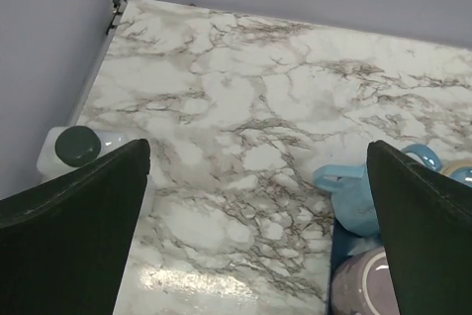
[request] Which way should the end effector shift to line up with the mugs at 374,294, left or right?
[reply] Right
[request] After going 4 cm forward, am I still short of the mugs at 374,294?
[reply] No
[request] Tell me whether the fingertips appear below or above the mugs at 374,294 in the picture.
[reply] Above
